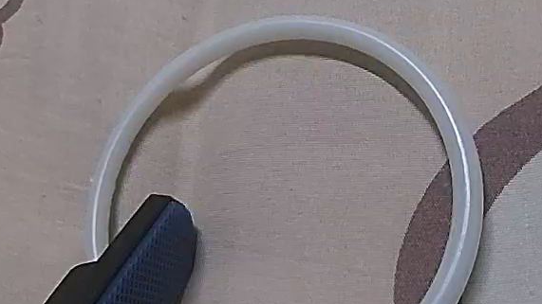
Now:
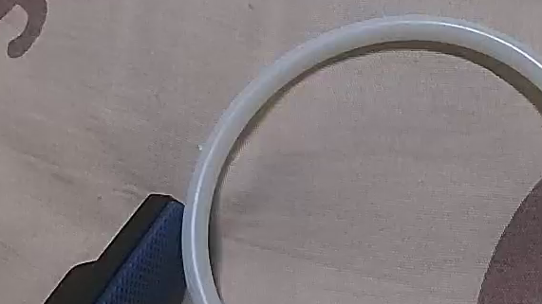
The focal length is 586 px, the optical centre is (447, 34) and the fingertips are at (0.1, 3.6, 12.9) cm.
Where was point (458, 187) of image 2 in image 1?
[371, 168]
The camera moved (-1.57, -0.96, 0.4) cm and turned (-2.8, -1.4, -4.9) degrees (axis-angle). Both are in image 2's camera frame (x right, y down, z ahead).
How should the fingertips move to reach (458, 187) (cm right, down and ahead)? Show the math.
Same point in image 1: (371, 168)
Lens distortion: small
Without the rotation = (371, 168) rotated by (2.8, 1.4, 4.9) degrees = (376, 132)
Parallax in x = 376 - 458 = -82 px
Pixels from centre = 376 - 447 = -71 px
Depth = (focal length × move right - pixels from centre × move ahead) / parallax = (586 × (-1.57) - (-71) × 0.4) / (-82) = (-920.02 - (-28.4)) / (-82) = -891.62 / (-82) = 10.9 cm
Right of the camera = (x - centre x) × depth / focal length = (458 - 447) × 10.9 / 586 = 0.2 cm
Down from the camera = (y - centre y) × depth / focal length = (187 - 34) × 10.9 / 586 = 2.8 cm
Offset = (right, down, depth) - fingertips = (0.2, 2.8, 10.9) - (0.1, 3.6, 12.9) = (0.1, -0.8, -2.0) cm
Between the fingers? maybe
